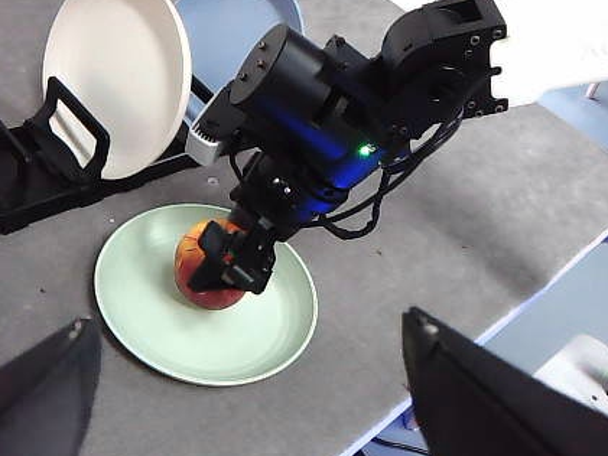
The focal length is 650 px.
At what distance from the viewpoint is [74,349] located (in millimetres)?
111

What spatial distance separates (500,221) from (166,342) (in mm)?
455

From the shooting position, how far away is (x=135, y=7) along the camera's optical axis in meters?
0.617

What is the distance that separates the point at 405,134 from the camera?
43.4 centimetres

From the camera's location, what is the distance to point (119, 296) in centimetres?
55.8

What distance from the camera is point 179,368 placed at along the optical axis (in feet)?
1.748

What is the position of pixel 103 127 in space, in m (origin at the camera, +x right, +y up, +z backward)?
(-0.187, 0.094, -0.597)

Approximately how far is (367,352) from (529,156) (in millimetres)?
463

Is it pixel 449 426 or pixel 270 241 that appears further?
pixel 270 241

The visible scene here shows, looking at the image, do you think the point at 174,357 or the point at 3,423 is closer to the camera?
the point at 3,423

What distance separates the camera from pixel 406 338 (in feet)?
0.432

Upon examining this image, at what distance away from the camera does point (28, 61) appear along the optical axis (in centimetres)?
75.5

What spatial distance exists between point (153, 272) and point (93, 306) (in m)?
0.063

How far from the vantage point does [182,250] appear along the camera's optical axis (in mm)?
544

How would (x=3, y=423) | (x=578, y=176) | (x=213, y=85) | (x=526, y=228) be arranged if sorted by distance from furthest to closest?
1. (x=578, y=176)
2. (x=526, y=228)
3. (x=213, y=85)
4. (x=3, y=423)

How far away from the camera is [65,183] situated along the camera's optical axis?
0.620 m

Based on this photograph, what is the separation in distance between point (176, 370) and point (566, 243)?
0.522 metres

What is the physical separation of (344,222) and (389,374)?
0.187 metres

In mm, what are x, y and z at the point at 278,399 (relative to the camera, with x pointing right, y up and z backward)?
(-22, -142, -551)

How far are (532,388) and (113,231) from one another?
0.563 meters

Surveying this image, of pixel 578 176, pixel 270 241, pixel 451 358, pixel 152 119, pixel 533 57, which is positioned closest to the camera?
pixel 451 358

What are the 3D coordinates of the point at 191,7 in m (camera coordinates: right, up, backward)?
(-0.126, 0.248, -0.720)

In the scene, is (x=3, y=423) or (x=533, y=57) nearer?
(x=3, y=423)
